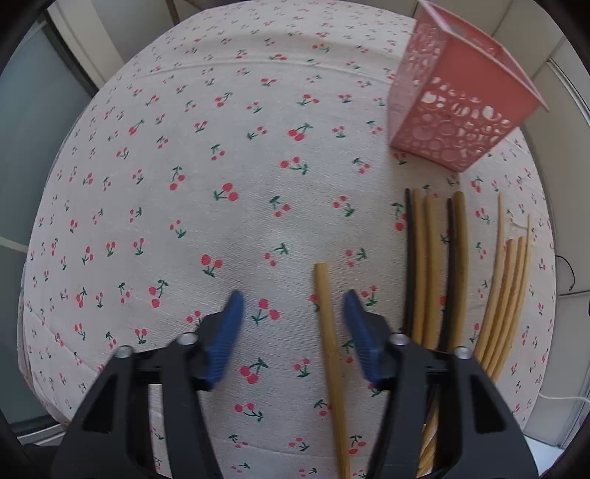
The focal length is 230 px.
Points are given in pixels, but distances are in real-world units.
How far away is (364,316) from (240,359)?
0.073m

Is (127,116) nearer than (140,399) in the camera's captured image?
No

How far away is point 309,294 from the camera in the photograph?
4.85 inches

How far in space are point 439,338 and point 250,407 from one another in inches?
4.96

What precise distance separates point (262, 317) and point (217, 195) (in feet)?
0.257

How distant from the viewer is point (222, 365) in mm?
75

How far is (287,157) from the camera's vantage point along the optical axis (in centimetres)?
14.2

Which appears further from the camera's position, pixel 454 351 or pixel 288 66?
pixel 288 66

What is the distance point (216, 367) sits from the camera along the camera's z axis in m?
0.069

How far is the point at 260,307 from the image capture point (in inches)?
4.77

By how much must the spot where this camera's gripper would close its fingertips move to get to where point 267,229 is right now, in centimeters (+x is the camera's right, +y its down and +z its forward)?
(-1.5, -4.1, 0.0)

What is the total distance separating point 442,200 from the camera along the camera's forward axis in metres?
0.137

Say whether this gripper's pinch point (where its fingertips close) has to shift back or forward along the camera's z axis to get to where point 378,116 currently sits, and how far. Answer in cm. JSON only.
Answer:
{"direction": "forward", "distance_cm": 2.1}

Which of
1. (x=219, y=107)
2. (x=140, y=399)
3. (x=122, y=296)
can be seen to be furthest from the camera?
(x=219, y=107)

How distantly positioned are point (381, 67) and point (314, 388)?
10.80 inches

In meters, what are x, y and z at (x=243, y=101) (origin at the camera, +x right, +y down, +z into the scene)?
(-0.040, -0.110, 0.154)

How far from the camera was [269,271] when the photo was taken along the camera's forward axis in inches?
4.95

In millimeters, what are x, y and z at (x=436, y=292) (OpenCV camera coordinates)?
(88, 32, 119)

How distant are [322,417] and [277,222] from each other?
0.403 ft

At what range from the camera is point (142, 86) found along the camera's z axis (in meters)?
0.167

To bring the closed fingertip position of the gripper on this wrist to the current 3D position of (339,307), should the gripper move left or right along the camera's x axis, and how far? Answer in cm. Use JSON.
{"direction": "right", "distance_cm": 2.5}

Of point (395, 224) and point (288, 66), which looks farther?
point (288, 66)

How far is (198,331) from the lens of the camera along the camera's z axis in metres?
0.083

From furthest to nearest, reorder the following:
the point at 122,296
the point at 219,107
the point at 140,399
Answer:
1. the point at 219,107
2. the point at 122,296
3. the point at 140,399

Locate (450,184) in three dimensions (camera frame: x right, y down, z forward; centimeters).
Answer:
(11.8, -4.3, 14.0)

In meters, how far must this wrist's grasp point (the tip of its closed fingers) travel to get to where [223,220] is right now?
0.063
